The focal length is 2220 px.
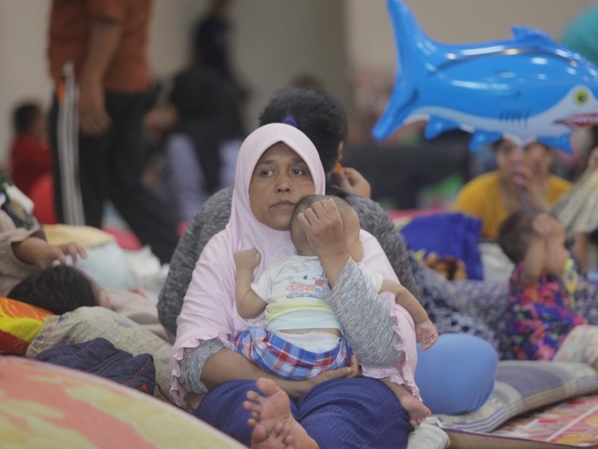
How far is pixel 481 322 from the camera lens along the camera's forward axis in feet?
19.6

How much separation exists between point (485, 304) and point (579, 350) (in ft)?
1.40

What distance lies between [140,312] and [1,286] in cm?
38

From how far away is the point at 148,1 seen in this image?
28.4 ft

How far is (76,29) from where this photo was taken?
844cm

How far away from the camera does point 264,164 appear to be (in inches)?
178

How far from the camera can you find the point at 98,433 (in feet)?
10.0

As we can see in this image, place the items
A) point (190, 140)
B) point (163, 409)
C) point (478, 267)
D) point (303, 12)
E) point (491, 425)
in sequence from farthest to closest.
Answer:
point (303, 12), point (190, 140), point (478, 267), point (491, 425), point (163, 409)

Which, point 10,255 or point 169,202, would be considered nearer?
point 10,255

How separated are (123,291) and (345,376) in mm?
1850

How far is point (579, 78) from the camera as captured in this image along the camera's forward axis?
18.8ft

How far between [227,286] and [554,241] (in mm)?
2086

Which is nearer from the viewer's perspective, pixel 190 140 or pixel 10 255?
pixel 10 255

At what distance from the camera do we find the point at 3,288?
5489 millimetres

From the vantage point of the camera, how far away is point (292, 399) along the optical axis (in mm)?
4270

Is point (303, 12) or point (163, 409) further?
point (303, 12)

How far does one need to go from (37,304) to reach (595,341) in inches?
68.5

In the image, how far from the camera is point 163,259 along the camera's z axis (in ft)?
28.2

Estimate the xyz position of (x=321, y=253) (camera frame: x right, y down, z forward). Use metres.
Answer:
(0.04, 0.06, 4.20)

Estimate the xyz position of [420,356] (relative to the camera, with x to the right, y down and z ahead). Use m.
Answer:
(0.29, 0.32, 5.29)

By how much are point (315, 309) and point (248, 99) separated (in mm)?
15289

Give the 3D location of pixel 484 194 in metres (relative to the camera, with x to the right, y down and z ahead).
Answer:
(0.71, -0.12, 8.47)

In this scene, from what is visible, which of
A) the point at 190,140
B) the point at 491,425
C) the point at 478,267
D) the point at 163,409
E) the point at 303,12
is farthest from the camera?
the point at 303,12
